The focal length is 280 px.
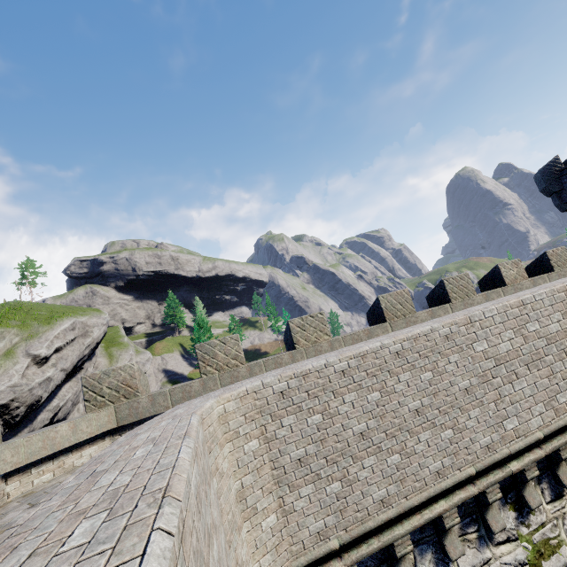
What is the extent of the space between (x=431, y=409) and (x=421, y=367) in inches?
29.2

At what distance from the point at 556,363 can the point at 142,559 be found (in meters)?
8.05

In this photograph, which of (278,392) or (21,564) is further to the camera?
(278,392)

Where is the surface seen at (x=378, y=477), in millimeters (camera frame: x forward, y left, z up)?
(4578, -1538, -3140)

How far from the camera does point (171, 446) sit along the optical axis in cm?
226

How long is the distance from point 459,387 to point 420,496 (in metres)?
1.98

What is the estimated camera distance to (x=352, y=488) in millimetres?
4445

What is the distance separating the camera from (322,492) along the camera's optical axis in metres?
4.34

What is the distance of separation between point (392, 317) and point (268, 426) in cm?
720

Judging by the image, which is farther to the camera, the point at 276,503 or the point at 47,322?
the point at 47,322

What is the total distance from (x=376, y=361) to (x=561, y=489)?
5.06 m

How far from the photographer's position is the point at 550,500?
5.76 m

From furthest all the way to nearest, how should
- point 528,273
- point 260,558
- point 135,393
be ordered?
point 528,273 → point 135,393 → point 260,558

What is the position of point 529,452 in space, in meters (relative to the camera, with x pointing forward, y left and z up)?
(5.49, -4.76, -3.27)

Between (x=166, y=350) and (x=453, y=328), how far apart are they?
6719 centimetres

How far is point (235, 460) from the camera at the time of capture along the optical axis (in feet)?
13.1

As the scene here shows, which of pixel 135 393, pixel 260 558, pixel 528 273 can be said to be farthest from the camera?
pixel 528 273

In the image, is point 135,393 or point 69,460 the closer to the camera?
point 69,460

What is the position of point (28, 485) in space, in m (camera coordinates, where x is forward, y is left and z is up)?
(5.79, 5.20, -4.12)

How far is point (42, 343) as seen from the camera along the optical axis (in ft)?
110

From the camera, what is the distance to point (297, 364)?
5.32 meters

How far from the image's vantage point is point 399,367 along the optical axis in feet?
16.8

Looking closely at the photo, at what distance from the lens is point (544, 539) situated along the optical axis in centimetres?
553
